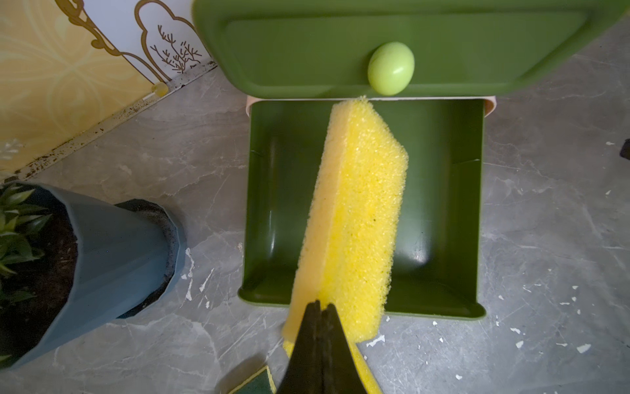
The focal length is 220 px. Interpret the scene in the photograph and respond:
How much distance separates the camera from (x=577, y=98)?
31.6 centimetres

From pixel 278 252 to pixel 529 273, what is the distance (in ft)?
1.003

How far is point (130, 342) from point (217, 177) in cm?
21.5

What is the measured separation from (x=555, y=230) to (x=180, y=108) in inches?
21.42

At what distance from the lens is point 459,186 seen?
0.667ft

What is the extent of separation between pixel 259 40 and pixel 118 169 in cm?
33.7

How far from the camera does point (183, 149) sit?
0.323 metres

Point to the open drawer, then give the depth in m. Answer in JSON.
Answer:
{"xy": [433, 245], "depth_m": 0.222}

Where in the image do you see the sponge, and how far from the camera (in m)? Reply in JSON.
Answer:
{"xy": [358, 204], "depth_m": 0.118}

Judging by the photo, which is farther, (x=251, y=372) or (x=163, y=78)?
(x=163, y=78)

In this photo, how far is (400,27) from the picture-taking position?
0.338 feet

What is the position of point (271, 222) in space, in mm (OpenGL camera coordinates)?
(-47, -30, -227)

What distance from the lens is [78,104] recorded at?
318 mm

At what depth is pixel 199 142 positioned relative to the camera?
0.325 metres

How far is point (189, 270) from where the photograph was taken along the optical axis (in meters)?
0.286

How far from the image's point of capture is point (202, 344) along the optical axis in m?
0.267

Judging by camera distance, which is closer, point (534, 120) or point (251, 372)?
point (251, 372)

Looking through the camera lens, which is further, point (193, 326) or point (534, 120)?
point (534, 120)

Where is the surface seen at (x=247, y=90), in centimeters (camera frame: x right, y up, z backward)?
(-4.7, 6.3, -14.7)
